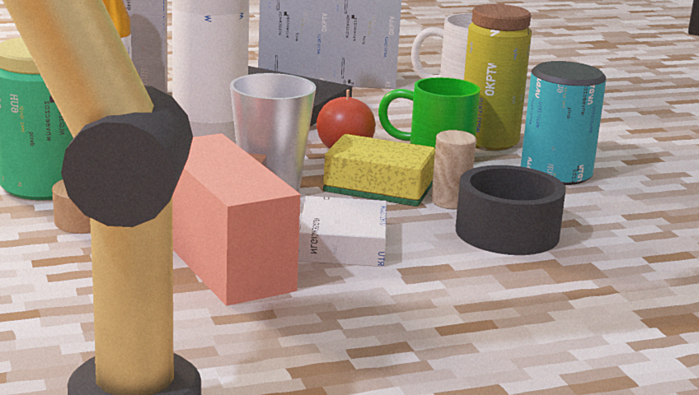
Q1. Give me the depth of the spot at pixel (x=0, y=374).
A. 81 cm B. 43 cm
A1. A

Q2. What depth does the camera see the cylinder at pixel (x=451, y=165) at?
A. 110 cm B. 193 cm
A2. A

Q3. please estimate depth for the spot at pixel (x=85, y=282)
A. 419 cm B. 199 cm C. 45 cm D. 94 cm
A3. D

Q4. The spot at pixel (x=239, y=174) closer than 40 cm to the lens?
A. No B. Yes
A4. A

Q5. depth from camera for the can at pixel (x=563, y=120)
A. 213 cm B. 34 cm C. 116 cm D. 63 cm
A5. C

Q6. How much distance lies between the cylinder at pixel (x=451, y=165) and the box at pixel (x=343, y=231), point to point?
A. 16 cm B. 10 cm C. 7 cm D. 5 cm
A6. A

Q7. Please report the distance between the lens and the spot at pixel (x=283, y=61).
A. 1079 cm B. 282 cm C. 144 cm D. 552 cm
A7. C

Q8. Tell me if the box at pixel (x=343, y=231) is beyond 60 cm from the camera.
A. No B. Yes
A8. B

